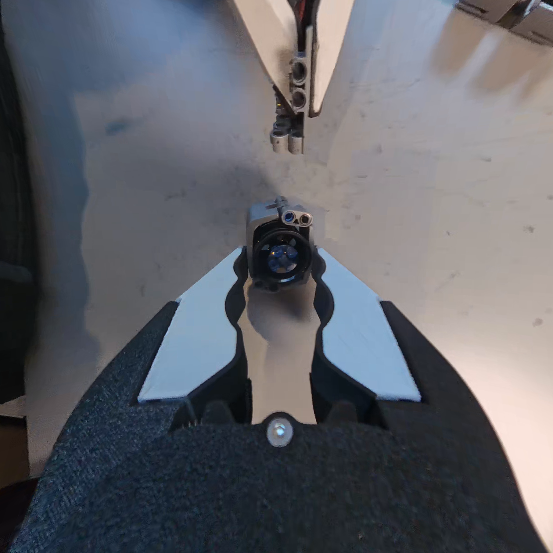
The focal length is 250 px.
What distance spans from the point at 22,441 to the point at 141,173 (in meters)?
0.26

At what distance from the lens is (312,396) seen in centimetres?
16.8

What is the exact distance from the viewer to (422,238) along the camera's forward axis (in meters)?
0.15

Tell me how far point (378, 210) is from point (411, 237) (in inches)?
1.02

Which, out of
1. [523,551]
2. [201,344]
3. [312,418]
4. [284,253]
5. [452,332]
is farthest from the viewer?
[312,418]

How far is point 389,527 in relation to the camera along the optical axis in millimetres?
40

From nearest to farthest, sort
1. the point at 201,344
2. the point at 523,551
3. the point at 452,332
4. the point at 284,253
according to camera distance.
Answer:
1. the point at 523,551
2. the point at 201,344
3. the point at 284,253
4. the point at 452,332

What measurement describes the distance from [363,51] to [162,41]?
0.420 feet

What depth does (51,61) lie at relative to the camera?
0.17 metres

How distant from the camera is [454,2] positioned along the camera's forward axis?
0.13 metres

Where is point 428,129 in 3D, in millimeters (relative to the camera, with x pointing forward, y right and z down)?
(139, 89, -86)

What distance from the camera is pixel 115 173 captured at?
0.17 m

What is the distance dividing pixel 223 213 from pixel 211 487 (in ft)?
0.48

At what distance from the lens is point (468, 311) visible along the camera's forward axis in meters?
0.15

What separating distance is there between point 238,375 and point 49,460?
0.138 feet

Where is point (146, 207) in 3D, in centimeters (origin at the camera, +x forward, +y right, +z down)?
(17.4, -9.0, -4.8)

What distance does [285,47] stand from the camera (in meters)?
0.08

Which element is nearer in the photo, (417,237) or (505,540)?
(505,540)

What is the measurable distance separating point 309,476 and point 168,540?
2.4 cm

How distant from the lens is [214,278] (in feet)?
0.35

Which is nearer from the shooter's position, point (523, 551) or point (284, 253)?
point (523, 551)

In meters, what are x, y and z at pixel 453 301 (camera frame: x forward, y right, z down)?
(0.147, 0.108, 0.015)
